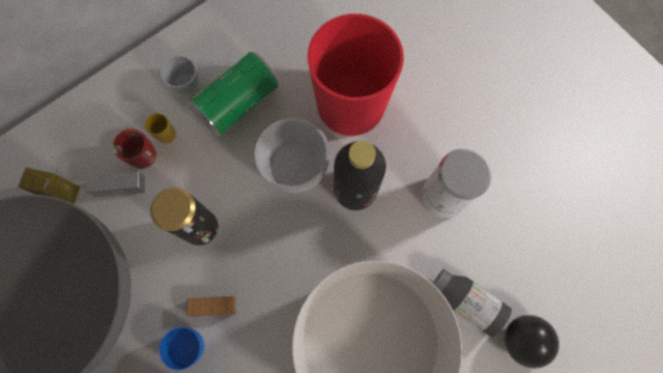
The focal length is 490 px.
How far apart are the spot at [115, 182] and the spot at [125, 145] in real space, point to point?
5.8 centimeters
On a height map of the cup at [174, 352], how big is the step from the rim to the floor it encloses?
3.1 centimeters
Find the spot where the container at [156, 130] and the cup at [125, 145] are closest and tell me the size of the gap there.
0.6 centimeters
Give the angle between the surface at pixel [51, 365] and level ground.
40 deg
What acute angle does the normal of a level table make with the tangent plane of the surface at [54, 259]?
88 deg
